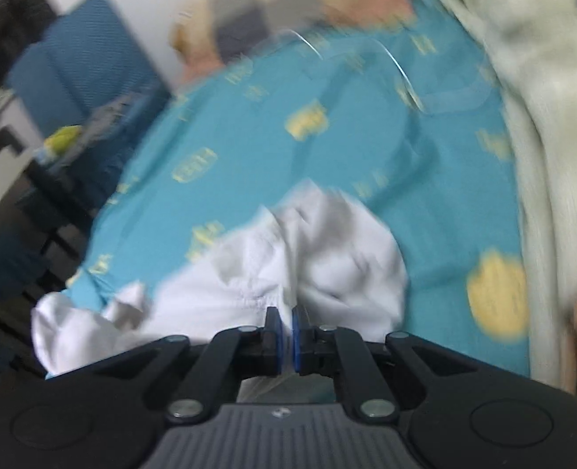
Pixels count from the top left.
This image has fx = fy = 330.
Query: What's the depth of the spot at (151,283) in this frame, in millimeters? Roughly is fine.
Result: 375 mm
Query: In this image, is the spot at (408,131) over 600 mm away from the camera? Reply YES or NO.
Result: NO
Query: What distance is the spot at (352,27) from the camera at, in millimeters? Roughly is fine.
Result: 713 mm
Query: Please give distance of the spot at (461,28) from the spot at (136,196). In millimeters, please. Roughly is fine.
Result: 725 mm
